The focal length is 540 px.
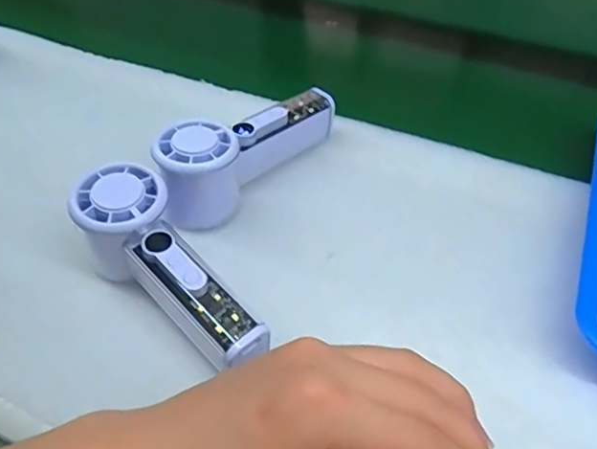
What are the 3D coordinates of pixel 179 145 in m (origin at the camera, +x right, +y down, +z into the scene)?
(-0.079, -0.053, 0.359)

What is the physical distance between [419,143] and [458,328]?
0.170 metres

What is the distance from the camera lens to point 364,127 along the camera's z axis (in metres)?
0.455

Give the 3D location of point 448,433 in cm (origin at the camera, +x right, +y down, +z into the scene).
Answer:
(5.6, 7.8, 20.5)

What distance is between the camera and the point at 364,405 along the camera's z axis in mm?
192

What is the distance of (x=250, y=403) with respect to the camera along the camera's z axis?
19.7 centimetres

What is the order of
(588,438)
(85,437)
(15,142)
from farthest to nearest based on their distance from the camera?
(15,142), (588,438), (85,437)

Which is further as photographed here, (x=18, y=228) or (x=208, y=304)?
(x=18, y=228)

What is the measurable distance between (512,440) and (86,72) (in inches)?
22.54

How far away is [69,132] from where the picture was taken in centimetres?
64.9

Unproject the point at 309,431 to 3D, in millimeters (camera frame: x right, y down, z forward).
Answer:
(4, 69, 182)

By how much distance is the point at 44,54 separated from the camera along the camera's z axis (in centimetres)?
57.8

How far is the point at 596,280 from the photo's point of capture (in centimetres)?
33.3

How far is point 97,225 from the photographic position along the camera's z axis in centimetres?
31.6

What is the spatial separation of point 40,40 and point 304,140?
0.342m

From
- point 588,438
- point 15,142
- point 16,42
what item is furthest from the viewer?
point 15,142

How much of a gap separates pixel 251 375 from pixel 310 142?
25.5 centimetres

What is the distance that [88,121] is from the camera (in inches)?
25.83

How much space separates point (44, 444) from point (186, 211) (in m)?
0.183

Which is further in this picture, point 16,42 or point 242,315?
point 16,42

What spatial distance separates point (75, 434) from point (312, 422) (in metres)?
0.109

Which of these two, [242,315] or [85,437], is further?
[242,315]

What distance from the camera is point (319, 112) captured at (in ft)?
1.401
